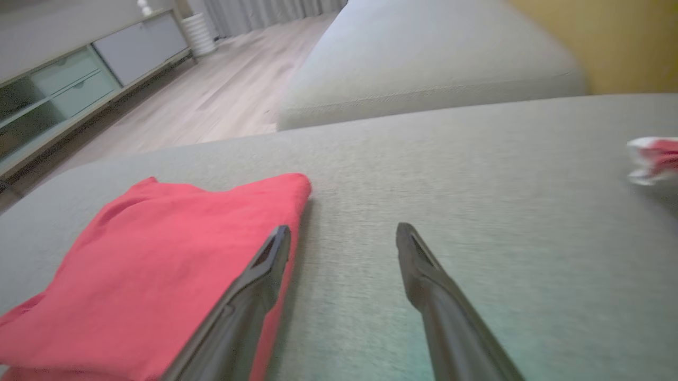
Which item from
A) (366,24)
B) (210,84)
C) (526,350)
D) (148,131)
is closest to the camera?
(526,350)

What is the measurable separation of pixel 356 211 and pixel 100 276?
0.173 meters

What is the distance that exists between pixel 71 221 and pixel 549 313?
0.449 metres

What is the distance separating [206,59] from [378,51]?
9.327 feet

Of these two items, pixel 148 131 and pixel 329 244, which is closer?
pixel 329 244

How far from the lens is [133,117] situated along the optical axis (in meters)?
1.820

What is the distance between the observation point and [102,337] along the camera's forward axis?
0.451 ft

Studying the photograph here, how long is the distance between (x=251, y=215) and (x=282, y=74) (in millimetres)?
1815

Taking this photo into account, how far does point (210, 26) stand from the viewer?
10.174 ft

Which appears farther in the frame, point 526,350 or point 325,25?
point 325,25

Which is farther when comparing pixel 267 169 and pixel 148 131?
pixel 148 131

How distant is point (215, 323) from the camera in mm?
65

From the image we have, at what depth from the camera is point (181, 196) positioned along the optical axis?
198 mm

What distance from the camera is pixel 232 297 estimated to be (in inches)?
2.89

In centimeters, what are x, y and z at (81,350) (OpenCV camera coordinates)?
(-14.1, 7.6, 13.5)

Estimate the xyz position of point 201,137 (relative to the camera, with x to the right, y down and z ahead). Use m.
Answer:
(-0.697, -0.374, 1.303)

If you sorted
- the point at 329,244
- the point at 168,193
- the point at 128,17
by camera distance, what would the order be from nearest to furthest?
the point at 329,244 → the point at 168,193 → the point at 128,17

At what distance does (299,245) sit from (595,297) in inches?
6.77

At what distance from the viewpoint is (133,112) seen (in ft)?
6.210

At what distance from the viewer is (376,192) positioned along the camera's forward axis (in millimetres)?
208

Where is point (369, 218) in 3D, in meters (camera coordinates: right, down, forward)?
(0.022, 0.005, 0.190)

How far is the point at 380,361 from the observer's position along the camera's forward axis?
0.129 metres

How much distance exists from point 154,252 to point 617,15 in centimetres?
62.8
